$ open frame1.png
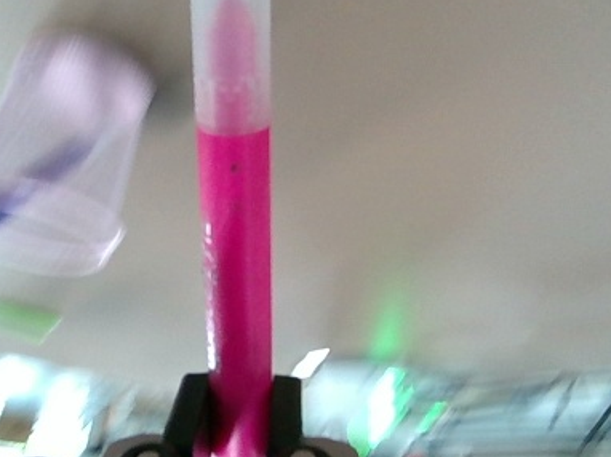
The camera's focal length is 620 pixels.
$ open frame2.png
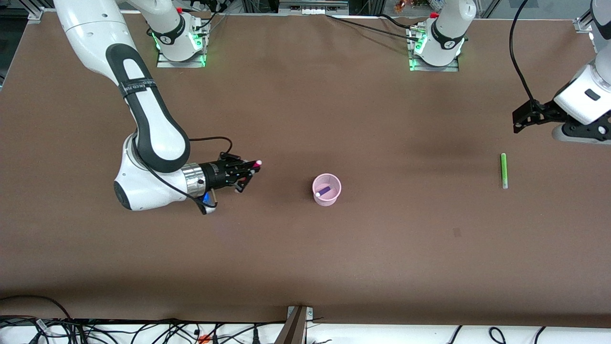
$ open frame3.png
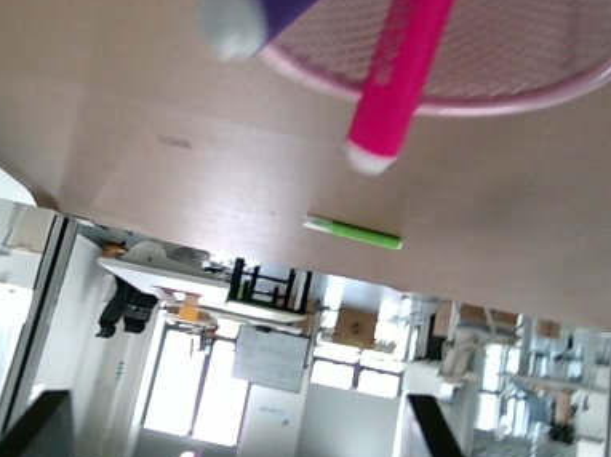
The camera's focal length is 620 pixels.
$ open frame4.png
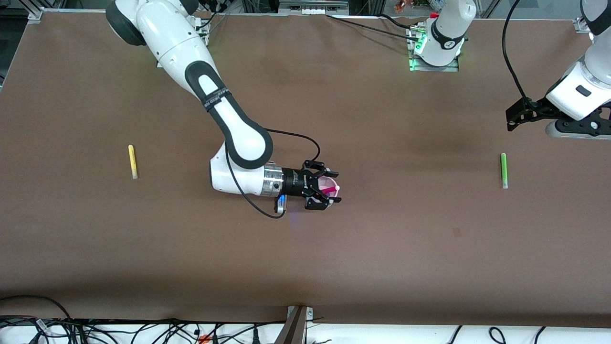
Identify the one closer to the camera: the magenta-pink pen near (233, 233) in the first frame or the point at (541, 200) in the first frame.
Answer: The magenta-pink pen near (233, 233) in the first frame.
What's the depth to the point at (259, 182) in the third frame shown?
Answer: Roughly 64.2 cm.
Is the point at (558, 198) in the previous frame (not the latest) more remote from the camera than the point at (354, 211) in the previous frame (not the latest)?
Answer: No.
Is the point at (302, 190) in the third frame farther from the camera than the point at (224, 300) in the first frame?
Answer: Yes.
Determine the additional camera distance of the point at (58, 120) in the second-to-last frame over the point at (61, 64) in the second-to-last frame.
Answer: Roughly 13.2 cm.
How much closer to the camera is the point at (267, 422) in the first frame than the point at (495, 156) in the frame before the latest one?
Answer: 29.6 cm.
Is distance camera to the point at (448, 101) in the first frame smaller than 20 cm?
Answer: No.
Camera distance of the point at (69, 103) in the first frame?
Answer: Roughly 30.7 cm.
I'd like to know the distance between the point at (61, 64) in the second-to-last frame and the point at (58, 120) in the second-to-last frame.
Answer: Roughly 14.4 cm.
